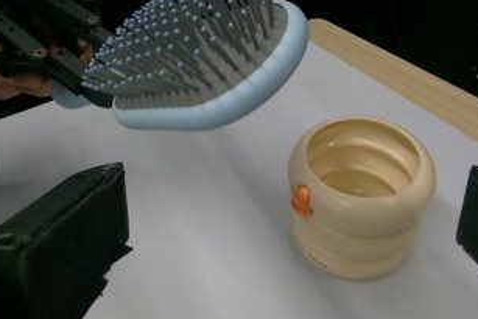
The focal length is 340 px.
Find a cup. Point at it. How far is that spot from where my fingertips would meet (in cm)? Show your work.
Where the fingertips would meet: pixel (284, 167), depth ~ 11.2 cm
Cup: pixel (362, 179), depth ~ 29.1 cm
Forward = object depth - fingertip depth = 29.1 - 11.2 = 17.9 cm
Right of the fingertips ~ 8.1 cm
Down from the fingertips ~ 2.1 cm
Straight-line distance = sqrt(forward**2 + right**2 + down**2) = sqrt(17.9**2 + 8.1**2 + 2.1**2) = 19.8 cm
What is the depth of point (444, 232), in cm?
29.6
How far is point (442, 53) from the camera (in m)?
1.330
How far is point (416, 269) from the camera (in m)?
0.276
